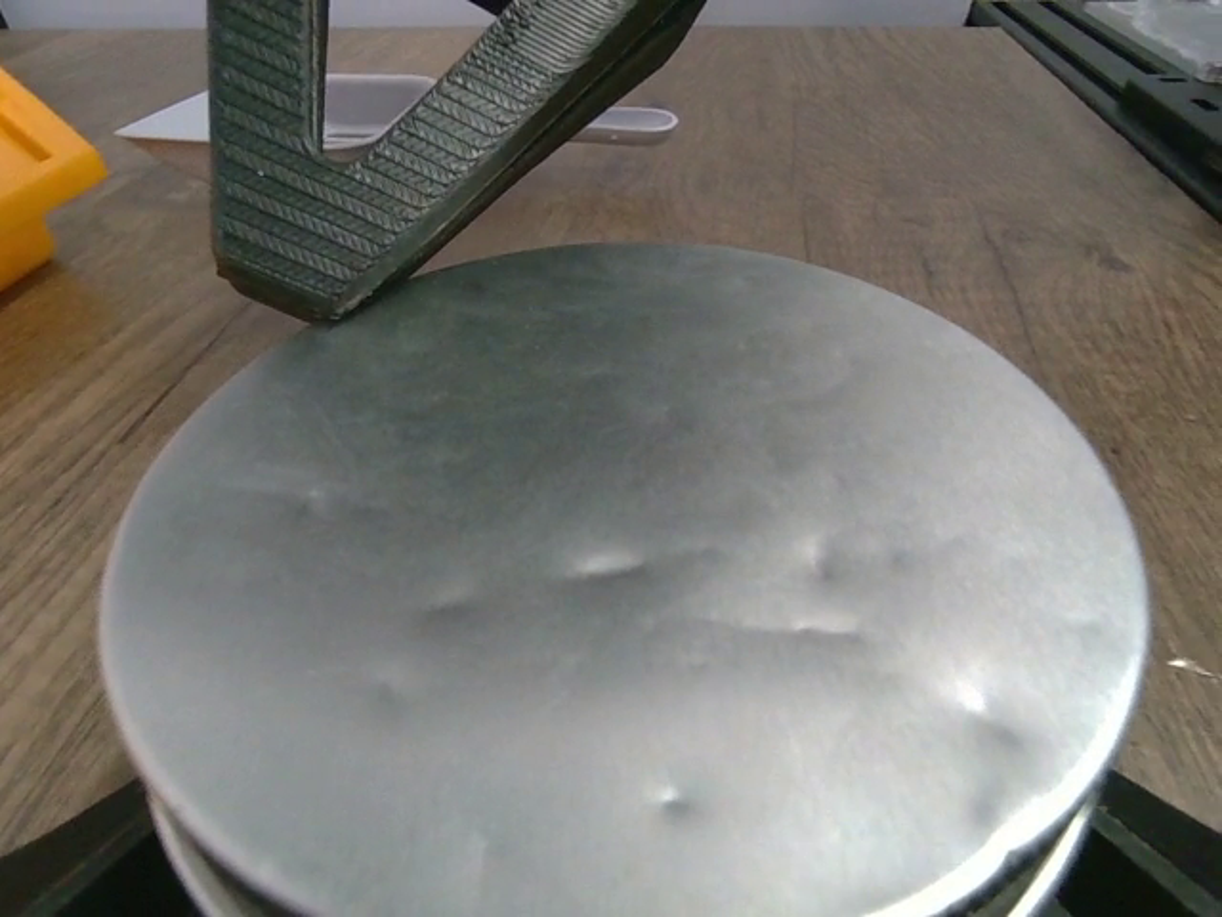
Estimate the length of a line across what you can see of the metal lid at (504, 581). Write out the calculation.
True size: about 7.7 cm
Edge pixels: (105, 581), (1142, 581)
Apparent size = 1142 - 105 = 1037 px
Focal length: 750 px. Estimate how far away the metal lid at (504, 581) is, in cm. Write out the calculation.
Distance from the camera = focal length * true size / apparent size = 750 * 7.7 / 1037 = 5.6 cm
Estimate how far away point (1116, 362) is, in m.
0.19
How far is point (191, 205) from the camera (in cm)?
27.9
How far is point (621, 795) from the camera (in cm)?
4.4
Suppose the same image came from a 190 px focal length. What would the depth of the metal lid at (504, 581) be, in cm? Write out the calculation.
Distance from the camera = focal length * true size / apparent size = 190 * 7.7 / 1037 = 1.4 cm
